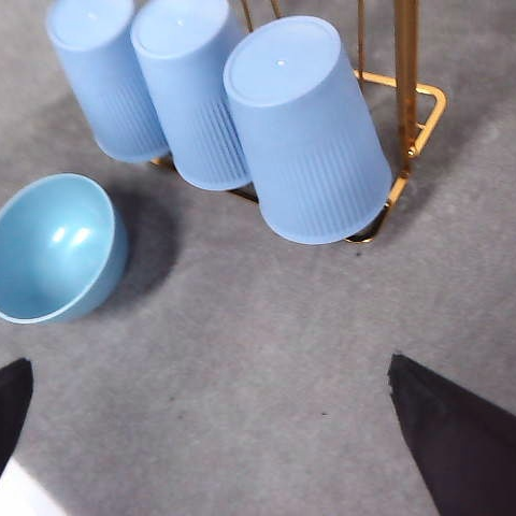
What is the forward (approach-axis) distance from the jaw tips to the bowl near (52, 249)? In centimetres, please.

Roughly 28.0 cm ahead of the tips.

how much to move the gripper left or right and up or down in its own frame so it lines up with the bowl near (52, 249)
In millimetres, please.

Go 134 mm to the left and 71 mm down.

